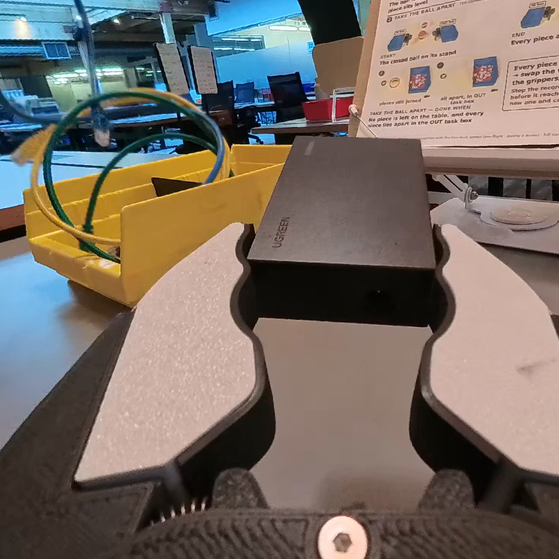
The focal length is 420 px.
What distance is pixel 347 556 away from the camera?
2.17 inches

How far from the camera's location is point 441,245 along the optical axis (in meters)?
0.11

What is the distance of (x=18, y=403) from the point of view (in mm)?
308

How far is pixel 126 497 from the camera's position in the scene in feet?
0.21

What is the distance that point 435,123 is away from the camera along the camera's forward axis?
0.37m
